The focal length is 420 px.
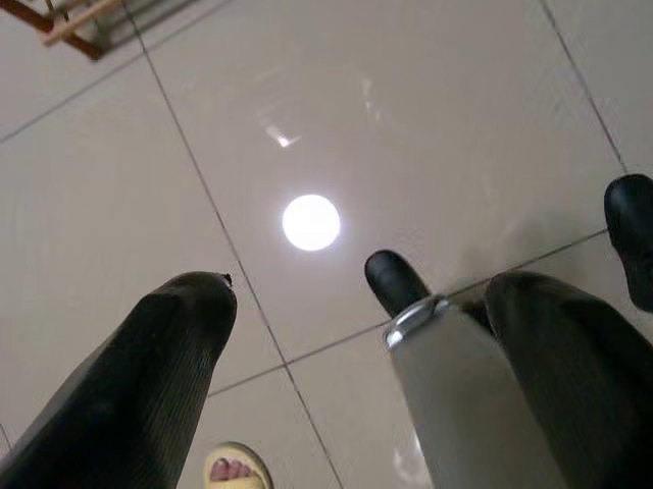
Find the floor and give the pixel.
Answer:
(429, 102)

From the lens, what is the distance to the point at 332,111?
2.170ft

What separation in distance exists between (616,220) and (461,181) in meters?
0.209

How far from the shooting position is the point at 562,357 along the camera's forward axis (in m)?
0.072

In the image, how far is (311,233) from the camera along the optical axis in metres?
0.682

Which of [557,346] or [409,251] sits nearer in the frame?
[557,346]

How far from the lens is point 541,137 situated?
616mm

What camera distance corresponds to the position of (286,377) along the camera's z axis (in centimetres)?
69.5

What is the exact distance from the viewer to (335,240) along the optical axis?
67.4cm

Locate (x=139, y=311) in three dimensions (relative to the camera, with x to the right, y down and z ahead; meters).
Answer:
(-0.033, 0.011, 0.071)

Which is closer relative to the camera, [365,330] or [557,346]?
[557,346]

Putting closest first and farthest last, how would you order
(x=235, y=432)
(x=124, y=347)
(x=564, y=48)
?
(x=124, y=347)
(x=564, y=48)
(x=235, y=432)

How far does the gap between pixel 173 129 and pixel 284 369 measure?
45.4 centimetres

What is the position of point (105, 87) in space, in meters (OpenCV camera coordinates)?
(-0.405, -0.286, 0.735)

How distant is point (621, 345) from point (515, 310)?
0.026m

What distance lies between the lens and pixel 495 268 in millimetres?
632

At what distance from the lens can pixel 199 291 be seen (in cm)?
8.1
